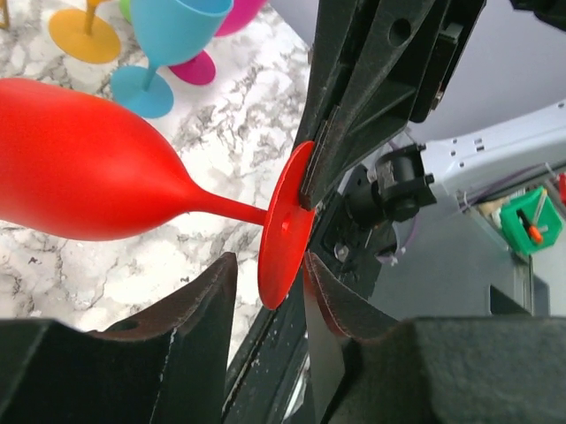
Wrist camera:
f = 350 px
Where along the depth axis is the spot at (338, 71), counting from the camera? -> The depth is 14.5 centimetres.
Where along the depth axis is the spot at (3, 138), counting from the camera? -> The depth is 12.5 centimetres.
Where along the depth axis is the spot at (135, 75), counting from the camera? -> The depth is 42.6 centimetres.
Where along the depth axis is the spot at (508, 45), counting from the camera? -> The depth is 57.5 centimetres.
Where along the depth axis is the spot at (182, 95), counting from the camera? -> The depth is 45.9 centimetres.
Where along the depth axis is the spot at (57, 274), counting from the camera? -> The depth is 30.9 centimetres.
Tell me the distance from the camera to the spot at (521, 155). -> The depth is 38.8 centimetres.
